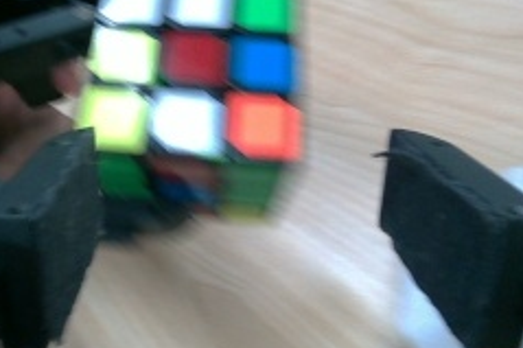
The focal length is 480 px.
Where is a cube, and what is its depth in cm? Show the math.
Pixel: (189, 108)
Endpoints: (85, 91), (295, 104)
Apparent span = sqrt((295 - 85)**2 + (104 - 91)**2) = 210 px
Physical span ~ 6.3 cm
Distance = focal length * physical span / apparent span = 480 * 6.3 / 210 = 14.4 cm
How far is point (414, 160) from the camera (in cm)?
8.7
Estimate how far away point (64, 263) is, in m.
0.076
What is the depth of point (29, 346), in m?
0.071
